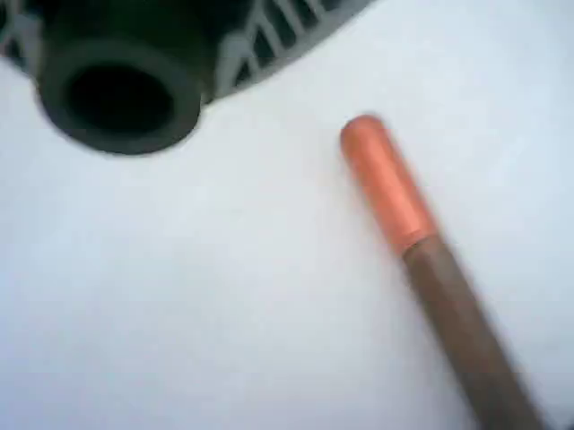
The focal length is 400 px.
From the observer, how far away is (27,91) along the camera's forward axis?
0.507 ft

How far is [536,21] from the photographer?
0.148 meters

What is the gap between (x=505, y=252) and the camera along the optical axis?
0.192m

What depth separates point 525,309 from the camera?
0.679ft

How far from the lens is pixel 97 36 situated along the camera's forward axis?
5.7 cm

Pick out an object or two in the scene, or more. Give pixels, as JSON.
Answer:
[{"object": "dark hollow cylinder", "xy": [122, 94]}, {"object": "rod", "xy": [422, 251]}]
